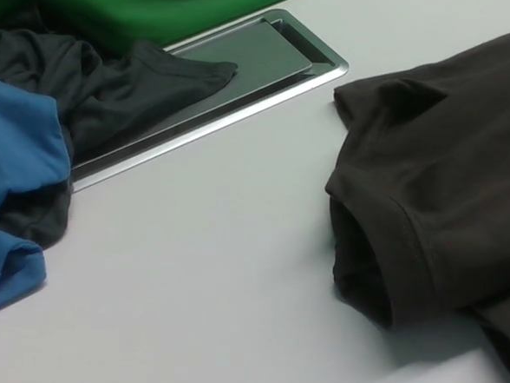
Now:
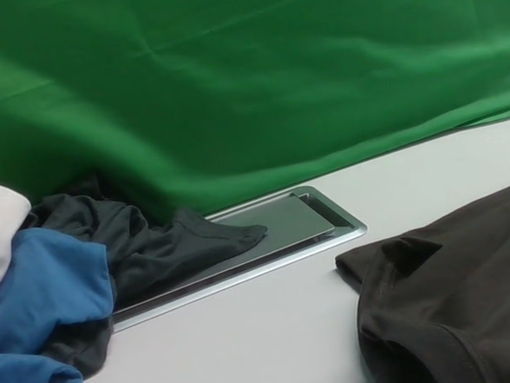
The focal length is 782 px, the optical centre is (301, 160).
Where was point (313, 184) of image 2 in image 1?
[287, 7]
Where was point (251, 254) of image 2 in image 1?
[220, 98]
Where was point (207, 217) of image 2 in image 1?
[168, 48]
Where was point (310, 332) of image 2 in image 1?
[289, 196]
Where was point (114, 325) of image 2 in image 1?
[73, 184]
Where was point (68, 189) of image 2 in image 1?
[5, 23]
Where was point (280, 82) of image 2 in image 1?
out of view
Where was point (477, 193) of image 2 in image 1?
[471, 22]
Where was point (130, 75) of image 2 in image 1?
out of view
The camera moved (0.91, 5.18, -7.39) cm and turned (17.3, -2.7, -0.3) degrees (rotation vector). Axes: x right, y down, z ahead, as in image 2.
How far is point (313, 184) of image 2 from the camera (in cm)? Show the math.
In image 1: (287, 7)
Lens distortion: small
Without the rotation = (287, 7) rotated by (-17.3, 2.7, 0.3) degrees = (324, 245)
Parallax in y = 245 - 184 = 61 px
Pixels from centre = 245 - 160 = 85 px
Depth = (focal length × move down - pixels from centre × move ahead) / parallax = (782 × 5.18 - 85 × (-7.39)) / 61 = (4050.76 - (-628.15)) / 61 = 4678.91 / 61 = 76.7 cm
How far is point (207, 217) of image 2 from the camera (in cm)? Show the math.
In image 1: (168, 48)
Lens distortion: small
Without the rotation = (168, 48) rotated by (-17.3, 2.7, 0.3) degrees = (206, 285)
Parallax in y = 285 - 217 = 68 px
Pixels from centre = 285 - 160 = 125 px
Depth = (focal length × move down - pixels from centre × move ahead) / parallax = (782 × 5.18 - 125 × (-7.39)) / 68 = (4050.76 - (-923.75)) / 68 = 4974.51 / 68 = 73.2 cm
